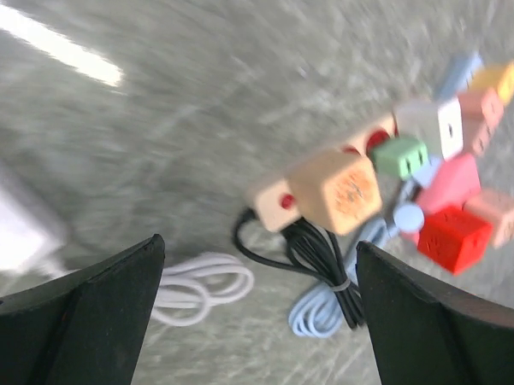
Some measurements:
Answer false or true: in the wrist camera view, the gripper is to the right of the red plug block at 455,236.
false
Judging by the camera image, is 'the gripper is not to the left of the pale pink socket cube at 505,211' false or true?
false
